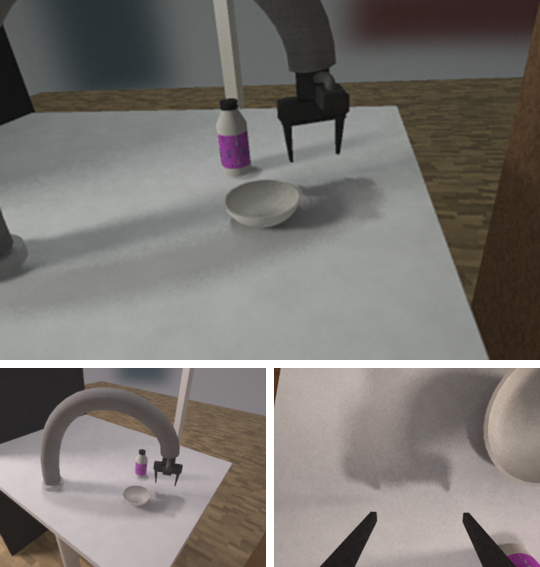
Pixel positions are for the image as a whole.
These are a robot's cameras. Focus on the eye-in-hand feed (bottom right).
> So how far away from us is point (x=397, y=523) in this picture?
It's 6.6 in away.
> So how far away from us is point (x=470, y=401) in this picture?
It's 5.0 in away.
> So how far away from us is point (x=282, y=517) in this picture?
It's 7.2 in away.
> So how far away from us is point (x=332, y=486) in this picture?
It's 6.5 in away.
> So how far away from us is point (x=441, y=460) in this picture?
It's 5.6 in away.
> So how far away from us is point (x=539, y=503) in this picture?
It's 5.6 in away.
